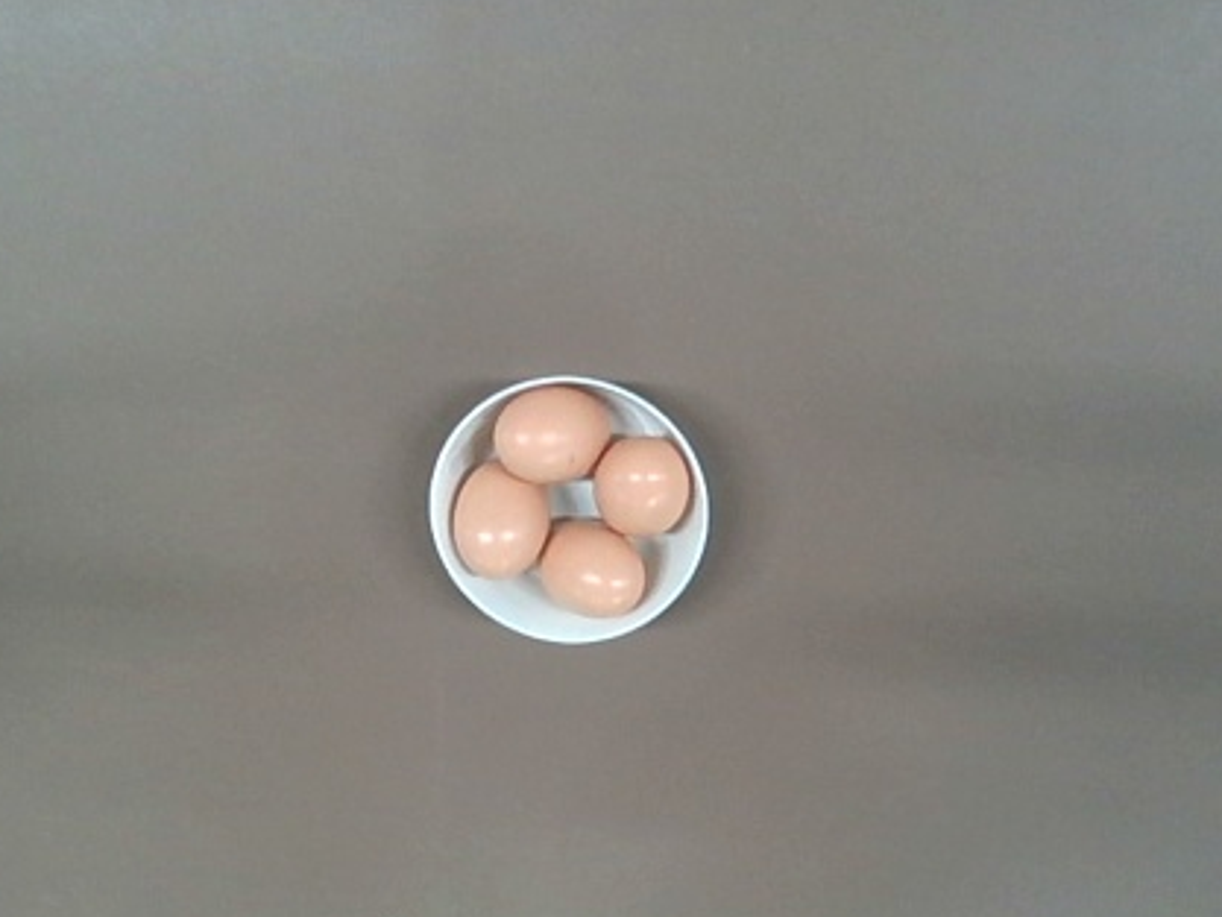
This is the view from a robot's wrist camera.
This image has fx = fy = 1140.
Give me the depth of the bowl. 51.3 cm
For my lab report, what is the width of the bowl? 12.2 cm
How far do you reckon the brown egg at (549, 432) is from the bowl at (517, 602)? 8.4 cm
Give your best guess for how wide the brown egg at (549, 432) is. 4.8 cm
What is the distance between the camera and the brown egg at (549, 432)? 47.2 cm
